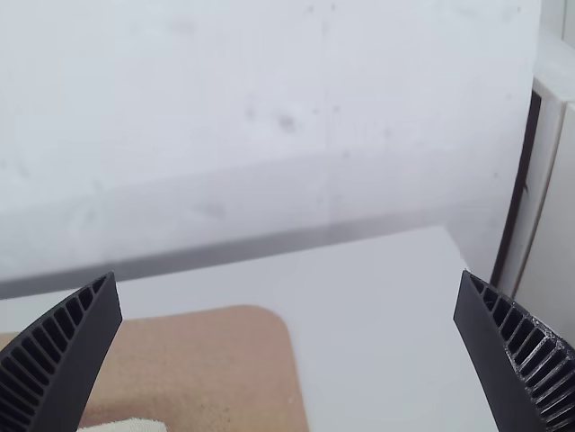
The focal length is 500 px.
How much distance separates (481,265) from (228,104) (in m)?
0.62

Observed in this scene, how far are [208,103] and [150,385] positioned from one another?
423mm

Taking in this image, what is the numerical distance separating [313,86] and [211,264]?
0.36 meters

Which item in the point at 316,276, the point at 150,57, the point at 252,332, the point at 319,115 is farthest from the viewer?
the point at 319,115

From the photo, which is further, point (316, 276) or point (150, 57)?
point (150, 57)

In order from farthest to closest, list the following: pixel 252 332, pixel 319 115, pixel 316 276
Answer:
pixel 319 115 → pixel 316 276 → pixel 252 332

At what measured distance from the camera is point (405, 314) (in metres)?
0.41

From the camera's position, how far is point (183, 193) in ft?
2.46

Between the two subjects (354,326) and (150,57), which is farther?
(150,57)

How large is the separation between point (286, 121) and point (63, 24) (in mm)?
359

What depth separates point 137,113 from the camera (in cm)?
65.4

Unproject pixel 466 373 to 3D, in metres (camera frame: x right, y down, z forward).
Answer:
(0.138, 0.117, 0.359)

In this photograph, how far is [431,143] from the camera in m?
0.75

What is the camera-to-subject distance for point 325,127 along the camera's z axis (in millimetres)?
713

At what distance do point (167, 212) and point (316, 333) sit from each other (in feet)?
1.44

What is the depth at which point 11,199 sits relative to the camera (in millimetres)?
699

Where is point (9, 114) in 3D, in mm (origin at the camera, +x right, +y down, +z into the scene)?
(-428, -169, 608)

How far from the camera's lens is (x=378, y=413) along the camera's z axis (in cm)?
34.1

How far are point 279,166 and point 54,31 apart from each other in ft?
1.32

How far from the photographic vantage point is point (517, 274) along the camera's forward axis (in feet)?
3.11

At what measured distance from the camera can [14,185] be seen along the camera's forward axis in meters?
0.69

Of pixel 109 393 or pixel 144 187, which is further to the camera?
pixel 144 187

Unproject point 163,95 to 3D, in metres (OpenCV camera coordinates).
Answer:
(-0.179, -0.181, 0.643)
